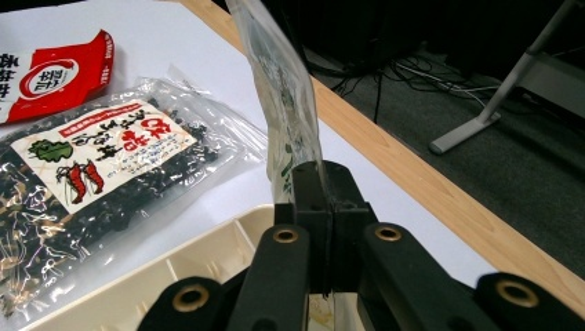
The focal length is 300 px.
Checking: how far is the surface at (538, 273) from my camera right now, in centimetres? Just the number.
27.9
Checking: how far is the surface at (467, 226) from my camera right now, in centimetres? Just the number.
30.6
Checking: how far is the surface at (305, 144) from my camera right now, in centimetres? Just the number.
11.9
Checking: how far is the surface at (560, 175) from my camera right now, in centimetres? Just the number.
133.1
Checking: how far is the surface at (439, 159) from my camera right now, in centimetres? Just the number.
132.9
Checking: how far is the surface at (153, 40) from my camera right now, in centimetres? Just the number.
45.1
